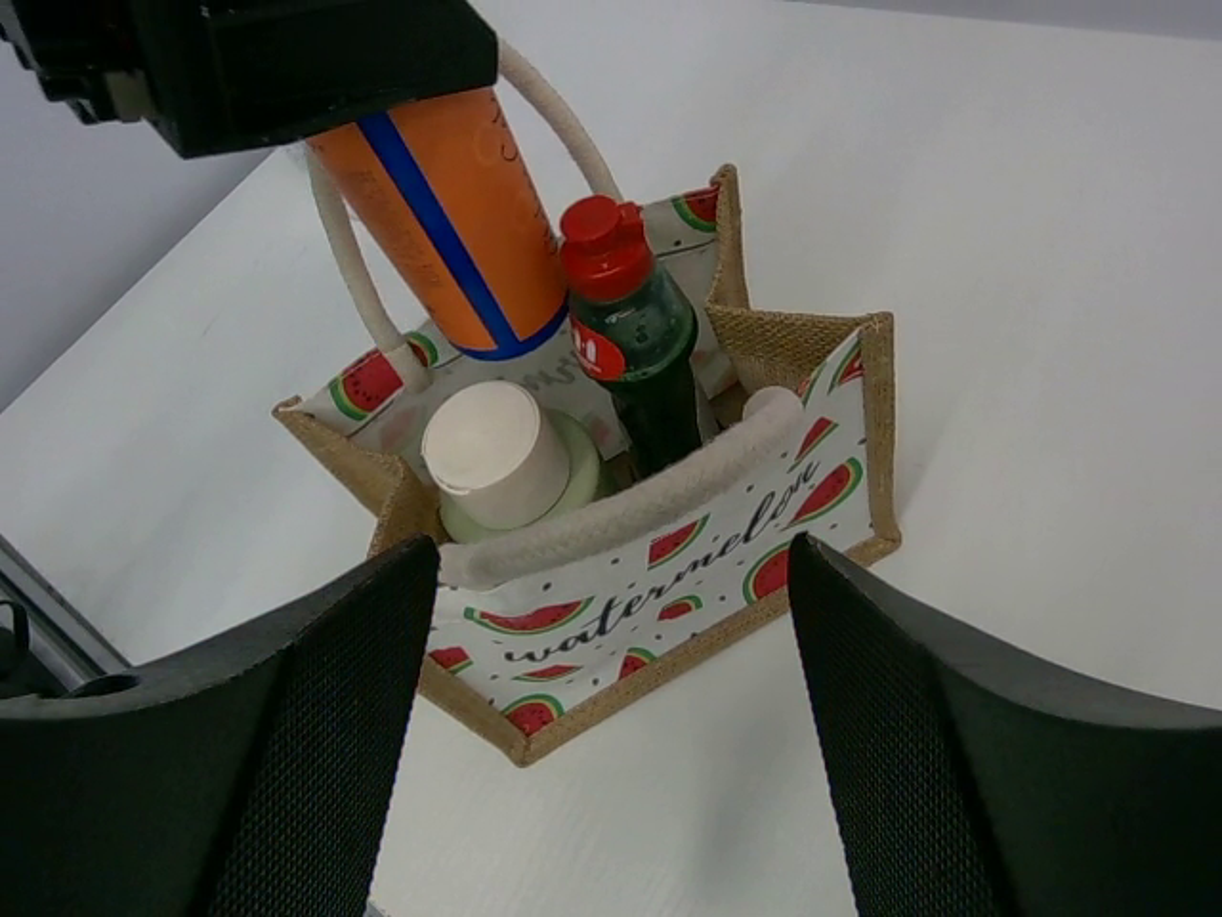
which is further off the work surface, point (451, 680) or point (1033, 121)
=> point (451, 680)
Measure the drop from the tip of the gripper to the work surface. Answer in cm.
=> approximately 22.1 cm
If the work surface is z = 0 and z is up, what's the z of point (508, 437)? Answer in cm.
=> approximately 14.5 cm
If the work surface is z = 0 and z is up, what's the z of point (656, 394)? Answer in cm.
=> approximately 12.9 cm
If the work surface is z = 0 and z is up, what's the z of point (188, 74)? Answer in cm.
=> approximately 29.5 cm
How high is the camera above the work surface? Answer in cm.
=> approximately 35.2 cm
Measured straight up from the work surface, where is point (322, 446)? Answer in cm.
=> approximately 13.5 cm
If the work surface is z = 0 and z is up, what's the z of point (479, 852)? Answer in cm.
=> approximately 0.0 cm
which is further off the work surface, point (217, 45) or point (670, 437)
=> point (217, 45)
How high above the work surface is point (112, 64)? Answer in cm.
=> approximately 30.0 cm
